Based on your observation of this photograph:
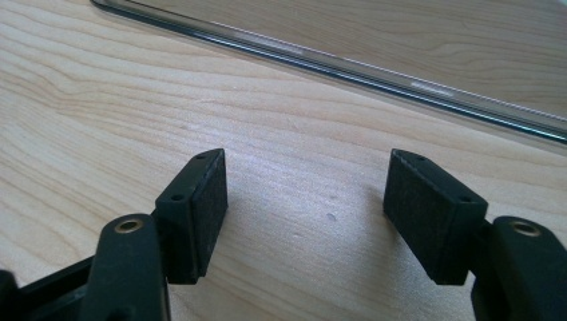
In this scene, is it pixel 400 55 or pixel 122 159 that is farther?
pixel 400 55

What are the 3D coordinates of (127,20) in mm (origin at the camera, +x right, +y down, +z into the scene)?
(-84, -76, 156)

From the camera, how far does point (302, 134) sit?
0.120 metres

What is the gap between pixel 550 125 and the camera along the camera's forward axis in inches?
4.62

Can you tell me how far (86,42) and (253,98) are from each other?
9.6cm

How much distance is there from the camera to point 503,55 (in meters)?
0.139

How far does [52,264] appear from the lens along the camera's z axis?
0.096 meters

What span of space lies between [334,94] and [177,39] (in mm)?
86

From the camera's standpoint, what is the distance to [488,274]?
0.202 ft

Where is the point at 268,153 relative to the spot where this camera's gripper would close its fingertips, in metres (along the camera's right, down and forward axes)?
(-0.015, -0.011, 0.003)

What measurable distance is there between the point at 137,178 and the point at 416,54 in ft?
0.450

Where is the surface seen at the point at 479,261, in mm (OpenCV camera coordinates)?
(44, 23, 65)

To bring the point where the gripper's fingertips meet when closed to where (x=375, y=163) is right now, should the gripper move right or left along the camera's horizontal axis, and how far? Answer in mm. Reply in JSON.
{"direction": "right", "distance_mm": 27}

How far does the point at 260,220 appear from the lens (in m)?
0.102

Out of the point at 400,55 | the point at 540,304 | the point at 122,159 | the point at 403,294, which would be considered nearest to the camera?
the point at 540,304

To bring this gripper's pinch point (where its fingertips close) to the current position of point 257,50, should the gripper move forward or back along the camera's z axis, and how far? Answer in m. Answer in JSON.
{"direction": "forward", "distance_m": 0.030}

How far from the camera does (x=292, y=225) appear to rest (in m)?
0.102

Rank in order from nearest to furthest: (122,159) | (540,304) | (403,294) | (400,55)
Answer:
(540,304), (403,294), (122,159), (400,55)

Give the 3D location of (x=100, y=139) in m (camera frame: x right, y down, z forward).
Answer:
(-0.075, -0.009, 0.119)

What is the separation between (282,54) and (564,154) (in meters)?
0.125

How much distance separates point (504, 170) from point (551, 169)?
0.018m

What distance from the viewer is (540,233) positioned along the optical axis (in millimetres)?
61

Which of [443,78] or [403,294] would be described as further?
[443,78]

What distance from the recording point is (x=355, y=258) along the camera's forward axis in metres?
0.096

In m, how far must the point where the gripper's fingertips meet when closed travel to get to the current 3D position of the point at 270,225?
0.022

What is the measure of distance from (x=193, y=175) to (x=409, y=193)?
59 mm
